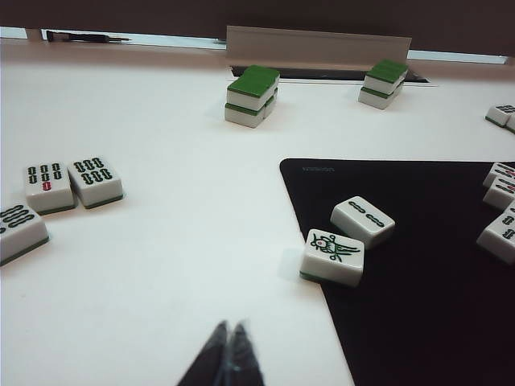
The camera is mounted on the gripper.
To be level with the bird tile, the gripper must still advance 5.7 inches.
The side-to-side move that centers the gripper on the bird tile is 2.2 inches right.
